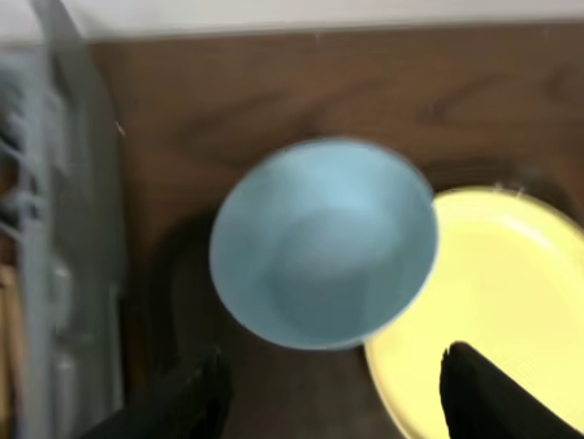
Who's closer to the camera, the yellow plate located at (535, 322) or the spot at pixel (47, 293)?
It's the spot at pixel (47, 293).
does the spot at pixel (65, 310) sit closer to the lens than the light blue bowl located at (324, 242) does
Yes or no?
Yes.
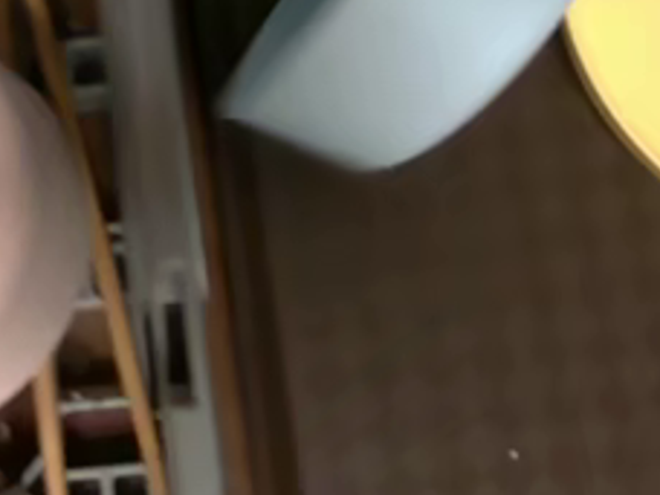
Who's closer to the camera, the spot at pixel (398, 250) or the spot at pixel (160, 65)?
It's the spot at pixel (160, 65).
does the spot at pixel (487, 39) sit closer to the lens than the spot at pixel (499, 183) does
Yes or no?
Yes.
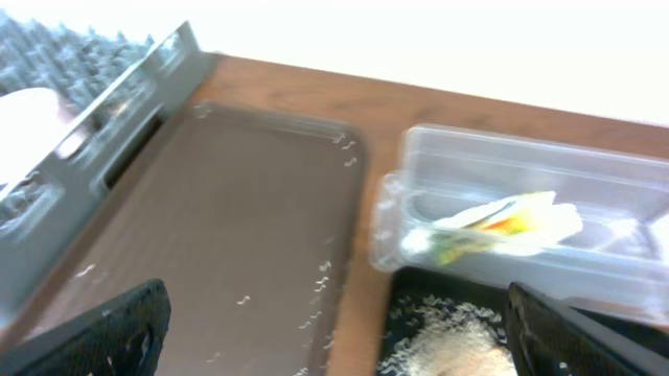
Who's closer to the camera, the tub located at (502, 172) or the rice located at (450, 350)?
It's the rice.
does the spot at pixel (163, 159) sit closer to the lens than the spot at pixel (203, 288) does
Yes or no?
No.
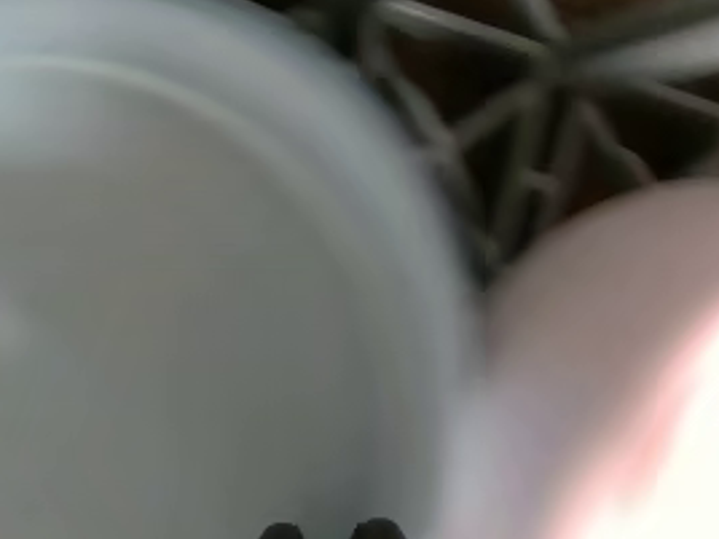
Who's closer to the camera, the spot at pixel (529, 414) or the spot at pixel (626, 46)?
It's the spot at pixel (529, 414).
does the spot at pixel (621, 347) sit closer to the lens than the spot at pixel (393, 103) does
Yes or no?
Yes.
